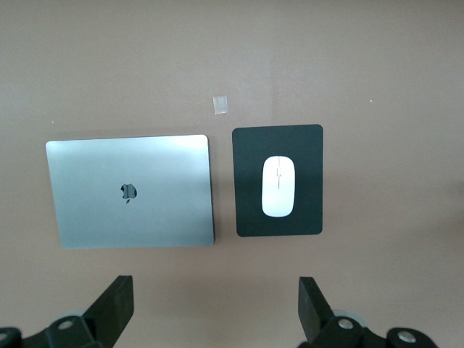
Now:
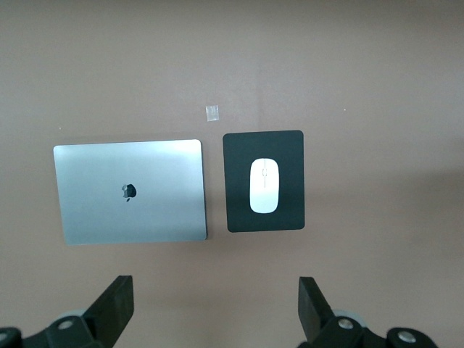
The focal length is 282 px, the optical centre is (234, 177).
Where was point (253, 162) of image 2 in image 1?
[266, 160]
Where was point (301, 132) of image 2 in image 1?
[320, 126]
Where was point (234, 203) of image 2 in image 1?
[244, 205]
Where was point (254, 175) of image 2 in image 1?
[267, 174]
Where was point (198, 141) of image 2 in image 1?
[204, 137]
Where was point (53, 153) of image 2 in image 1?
[45, 149]
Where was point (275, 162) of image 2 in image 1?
[290, 160]
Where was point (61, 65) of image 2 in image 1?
[51, 51]
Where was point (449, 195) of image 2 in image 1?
out of view
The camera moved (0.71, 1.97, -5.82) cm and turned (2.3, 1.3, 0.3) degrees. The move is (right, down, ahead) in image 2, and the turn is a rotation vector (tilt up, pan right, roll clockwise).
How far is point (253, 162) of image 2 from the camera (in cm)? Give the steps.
In image 1: (266, 160)
Lens distortion: small
Corrected for the turn = (266, 160) rotated by (-2.3, -1.3, -0.3) degrees = (259, 171)
Shift in y = 171 − 162 = 9 px, too small to triangulate
Depth ≈ 57.5 cm
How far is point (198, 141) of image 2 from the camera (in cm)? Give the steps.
In image 1: (204, 137)
Lens distortion: small
Corrected for the turn = (204, 137) rotated by (-2.3, -1.3, -0.3) degrees = (197, 149)
Shift in y = 149 − 141 = 8 px, too small to triangulate
Depth ≈ 56.5 cm
